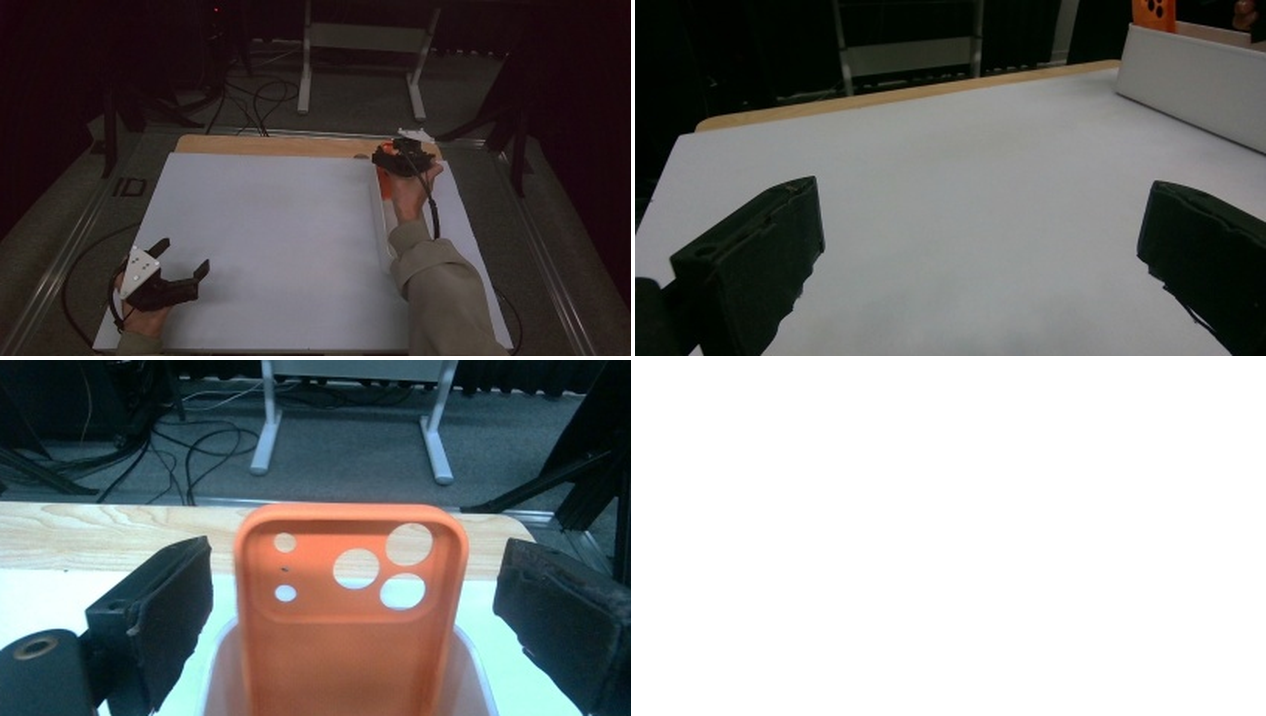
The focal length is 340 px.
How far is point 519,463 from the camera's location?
4.971 feet

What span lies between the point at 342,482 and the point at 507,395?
1307 millimetres

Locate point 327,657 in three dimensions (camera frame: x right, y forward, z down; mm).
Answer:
(4, 102, 36)

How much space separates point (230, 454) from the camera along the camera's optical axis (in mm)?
1490

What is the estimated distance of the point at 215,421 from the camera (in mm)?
1662

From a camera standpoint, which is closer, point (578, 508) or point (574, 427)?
point (574, 427)

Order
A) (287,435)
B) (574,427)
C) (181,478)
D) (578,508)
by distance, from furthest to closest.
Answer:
1. (287,435)
2. (181,478)
3. (578,508)
4. (574,427)

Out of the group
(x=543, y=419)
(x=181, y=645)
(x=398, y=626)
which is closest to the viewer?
(x=181, y=645)

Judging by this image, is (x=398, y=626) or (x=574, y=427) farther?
(x=574, y=427)

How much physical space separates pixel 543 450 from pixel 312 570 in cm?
188.8

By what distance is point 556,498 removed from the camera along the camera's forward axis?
1345 millimetres

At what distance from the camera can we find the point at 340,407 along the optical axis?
70.86 inches

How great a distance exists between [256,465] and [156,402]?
68.0 cm

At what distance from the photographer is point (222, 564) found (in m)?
0.294

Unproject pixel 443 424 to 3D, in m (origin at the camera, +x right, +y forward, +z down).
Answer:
(0.651, 1.712, -0.581)

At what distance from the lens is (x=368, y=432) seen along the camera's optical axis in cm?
164.7

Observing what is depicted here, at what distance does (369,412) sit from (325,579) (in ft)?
6.021

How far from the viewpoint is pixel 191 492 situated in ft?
4.340

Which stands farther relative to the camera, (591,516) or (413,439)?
(413,439)

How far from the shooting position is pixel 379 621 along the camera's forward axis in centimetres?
9.8

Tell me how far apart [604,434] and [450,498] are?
0.500 meters

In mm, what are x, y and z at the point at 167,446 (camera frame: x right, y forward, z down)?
(-662, 1513, -412)

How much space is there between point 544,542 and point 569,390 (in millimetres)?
1314
